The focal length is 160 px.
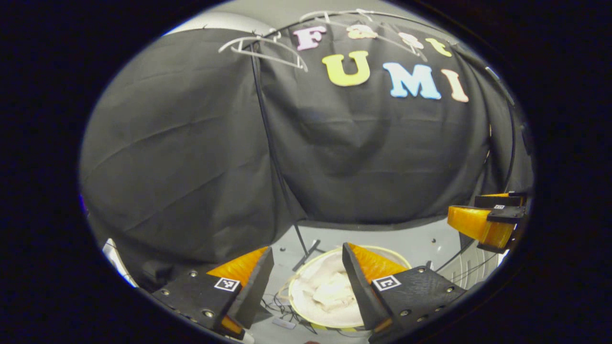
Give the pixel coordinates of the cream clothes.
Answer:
[330,294]

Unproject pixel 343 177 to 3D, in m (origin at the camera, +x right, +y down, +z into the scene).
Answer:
(0.164, 0.014, 0.649)

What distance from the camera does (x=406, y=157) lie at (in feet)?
1.709

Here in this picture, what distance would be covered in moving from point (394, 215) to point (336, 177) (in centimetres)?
36.3

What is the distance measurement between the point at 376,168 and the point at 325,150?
231 millimetres

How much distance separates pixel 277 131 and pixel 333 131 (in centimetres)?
24.9

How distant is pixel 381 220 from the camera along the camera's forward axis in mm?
656

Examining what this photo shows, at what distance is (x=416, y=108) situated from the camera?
430 mm

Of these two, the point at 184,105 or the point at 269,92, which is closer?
the point at 184,105

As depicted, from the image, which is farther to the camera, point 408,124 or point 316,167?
point 316,167

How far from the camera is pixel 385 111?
49.0 cm

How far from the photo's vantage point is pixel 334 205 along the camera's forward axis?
2.359 ft

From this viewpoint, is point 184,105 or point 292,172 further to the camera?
point 292,172

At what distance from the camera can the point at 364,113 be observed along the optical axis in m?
0.524

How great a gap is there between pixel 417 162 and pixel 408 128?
0.164 meters

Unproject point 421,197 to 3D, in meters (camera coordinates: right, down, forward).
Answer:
(0.528, 0.118, 0.541)

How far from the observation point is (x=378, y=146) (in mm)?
551

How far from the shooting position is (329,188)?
0.692m
